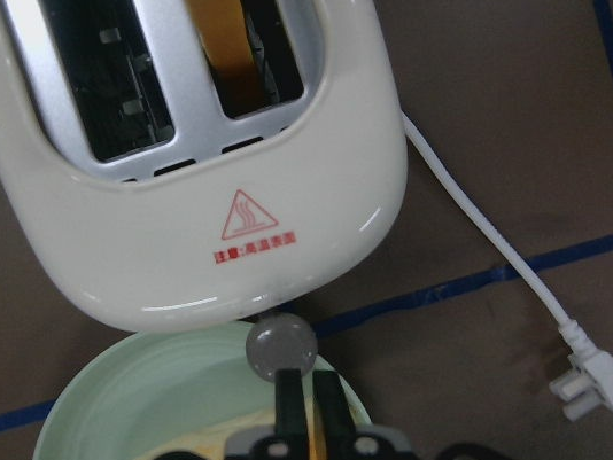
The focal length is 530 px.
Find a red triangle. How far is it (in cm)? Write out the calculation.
Location: (249, 217)
Endpoints: (231, 238), (259, 205)
Span in pixels = √((259 − 231)² + (238 − 205)²) = 43 px
Physical span ≈ 1.3 cm
Distance from the camera = focal length × physical span / span in pixels = 530 × 1.3 / 43 = 16.0 cm
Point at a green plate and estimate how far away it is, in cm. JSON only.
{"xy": [155, 388], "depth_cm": 31.0}
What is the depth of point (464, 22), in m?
0.32
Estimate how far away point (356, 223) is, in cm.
16.1
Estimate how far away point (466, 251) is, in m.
0.32
